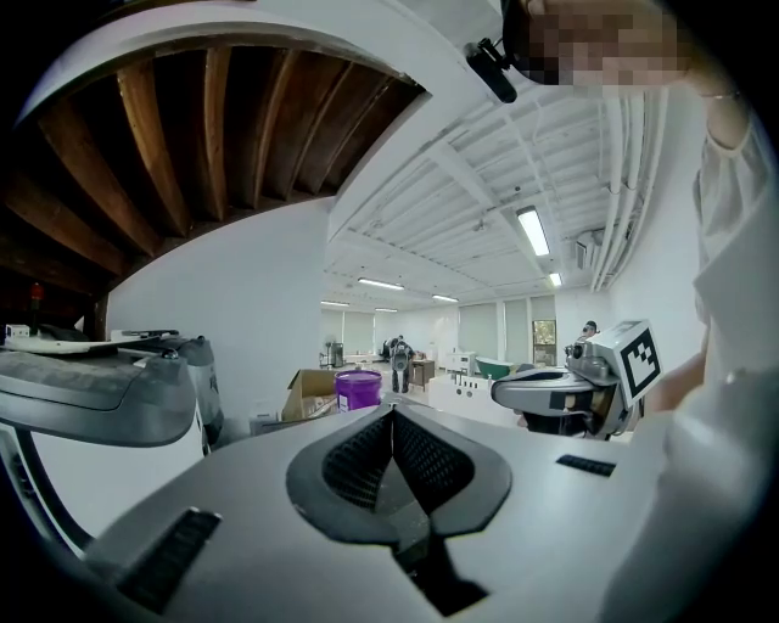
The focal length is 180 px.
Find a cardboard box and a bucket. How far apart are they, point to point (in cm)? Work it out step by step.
Cardboard box: pixel (309, 393), depth ≈ 101.2 cm
Bucket: pixel (359, 391), depth ≈ 54.0 cm
Offset in the image plane ≈ 46.0 cm
Depth offset = 101.2 - 54.0 = 47.2 cm
Total distance = √(offset in the image plane² + depth offset²) = √(46.0² + 47.2²) = 65.9 cm
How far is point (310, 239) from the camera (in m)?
1.518
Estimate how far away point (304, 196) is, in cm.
140.0
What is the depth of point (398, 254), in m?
2.998
